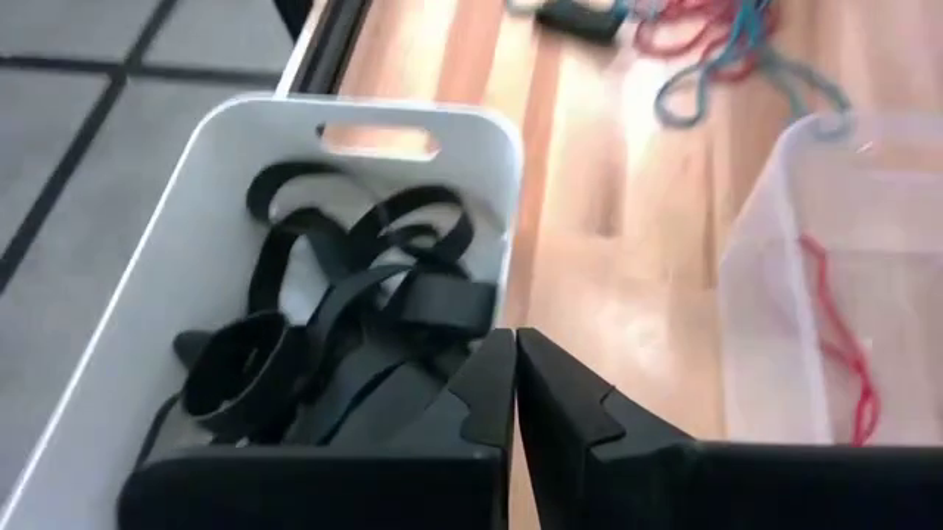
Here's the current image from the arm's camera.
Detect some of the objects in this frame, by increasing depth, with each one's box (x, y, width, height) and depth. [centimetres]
black strap: [324, 361, 127, 85]; 16.9 cm
black strap: [398, 274, 99, 68]; 17.7 cm
black strap: [286, 334, 124, 111]; 18.0 cm
black strap: [181, 312, 127, 127]; 18.1 cm
black strap: [134, 395, 44, 73]; 18.8 cm
black strap: [306, 265, 107, 85]; 19.1 cm
white plastic bin: [0, 96, 523, 434]; 20.2 cm
red cord: [800, 234, 81, 212]; 21.5 cm
black strap: [248, 208, 101, 106]; 21.9 cm
white plastic bin: [719, 116, 224, 329]; 24.5 cm
teal cord: [654, 0, 196, 128]; 29.5 cm

